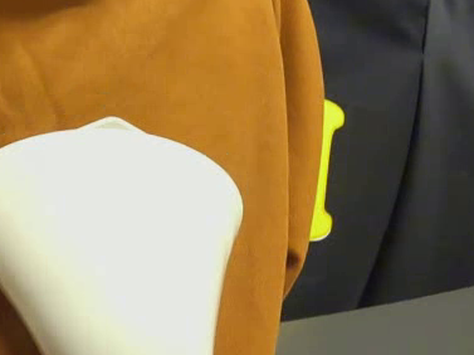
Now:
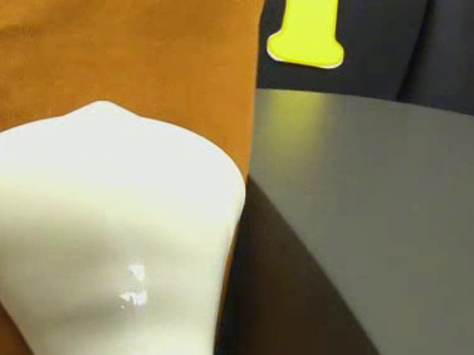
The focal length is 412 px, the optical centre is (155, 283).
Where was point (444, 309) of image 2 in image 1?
out of view
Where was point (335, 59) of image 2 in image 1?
[324, 230]
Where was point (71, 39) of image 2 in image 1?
out of view
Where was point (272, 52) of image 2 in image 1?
hidden
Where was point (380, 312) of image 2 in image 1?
out of view
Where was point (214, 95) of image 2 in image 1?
out of view
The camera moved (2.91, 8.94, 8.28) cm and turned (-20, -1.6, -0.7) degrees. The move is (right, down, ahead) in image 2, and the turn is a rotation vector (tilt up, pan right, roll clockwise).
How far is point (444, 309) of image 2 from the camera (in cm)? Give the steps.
In image 1: out of view, so can't triangulate
Estimated depth ≈ 11.7 cm
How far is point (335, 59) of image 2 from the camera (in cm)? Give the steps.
In image 1: (324, 230)
Lens distortion: too large to triangulate
Estimated depth ≈ 61.0 cm
